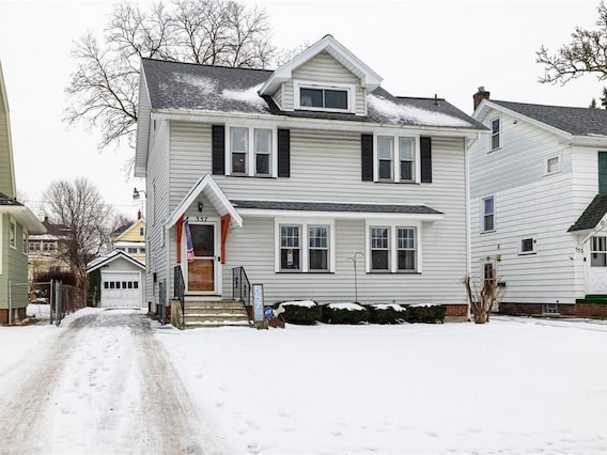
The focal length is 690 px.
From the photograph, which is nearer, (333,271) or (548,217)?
(333,271)

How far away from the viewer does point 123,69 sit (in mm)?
34196

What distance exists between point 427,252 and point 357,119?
4.46 meters

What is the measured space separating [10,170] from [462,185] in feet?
49.2

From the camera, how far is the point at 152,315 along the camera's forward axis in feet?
77.9

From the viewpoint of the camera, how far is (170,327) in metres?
17.5

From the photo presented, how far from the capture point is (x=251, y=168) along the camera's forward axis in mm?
19241

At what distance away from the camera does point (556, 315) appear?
22.6 meters

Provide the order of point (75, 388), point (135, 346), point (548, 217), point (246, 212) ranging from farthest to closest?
1. point (548, 217)
2. point (246, 212)
3. point (135, 346)
4. point (75, 388)

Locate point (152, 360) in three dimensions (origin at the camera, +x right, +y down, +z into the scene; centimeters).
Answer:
(-239, 210, 1096)

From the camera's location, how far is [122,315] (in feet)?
86.2

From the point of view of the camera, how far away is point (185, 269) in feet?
60.8

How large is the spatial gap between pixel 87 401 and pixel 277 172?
12.3 m

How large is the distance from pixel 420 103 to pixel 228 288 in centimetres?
937

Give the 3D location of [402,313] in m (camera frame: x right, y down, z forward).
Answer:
(2.74, 2.39, 19.28)

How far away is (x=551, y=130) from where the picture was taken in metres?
22.8

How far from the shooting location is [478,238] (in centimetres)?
2757

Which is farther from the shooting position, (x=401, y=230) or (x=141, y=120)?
(x=141, y=120)

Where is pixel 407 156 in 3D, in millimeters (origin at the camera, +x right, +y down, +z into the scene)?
(3119, -2127, 20801)

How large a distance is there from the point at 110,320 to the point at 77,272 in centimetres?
2840

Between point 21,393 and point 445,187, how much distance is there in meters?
15.3

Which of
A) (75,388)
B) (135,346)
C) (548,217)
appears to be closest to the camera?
(75,388)
